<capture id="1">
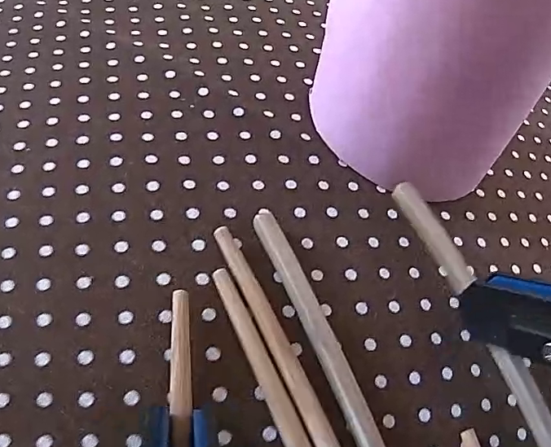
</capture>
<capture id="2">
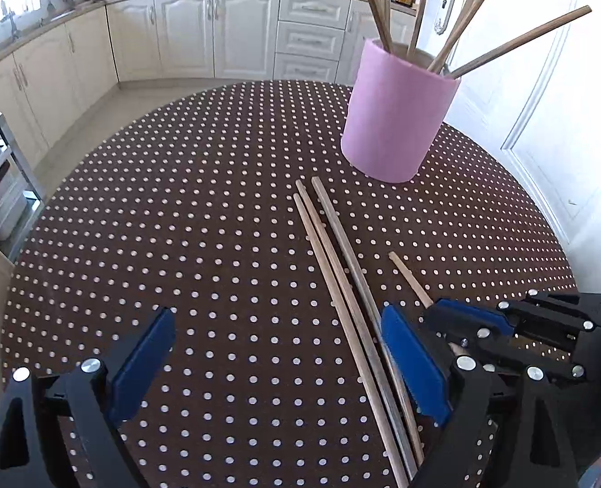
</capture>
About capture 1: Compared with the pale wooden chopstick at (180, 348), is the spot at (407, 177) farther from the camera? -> yes
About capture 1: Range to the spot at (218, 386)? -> ~12.7 centimeters
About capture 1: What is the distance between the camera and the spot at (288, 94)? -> ~19.6 centimeters
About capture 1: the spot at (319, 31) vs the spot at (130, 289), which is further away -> the spot at (319, 31)
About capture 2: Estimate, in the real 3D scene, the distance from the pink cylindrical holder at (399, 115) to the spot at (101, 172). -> ~24.5 centimeters
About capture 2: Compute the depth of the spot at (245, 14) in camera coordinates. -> ~116.0 centimeters
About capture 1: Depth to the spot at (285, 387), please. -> ~12.9 centimeters
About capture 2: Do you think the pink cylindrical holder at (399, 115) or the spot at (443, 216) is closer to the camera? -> the pink cylindrical holder at (399, 115)
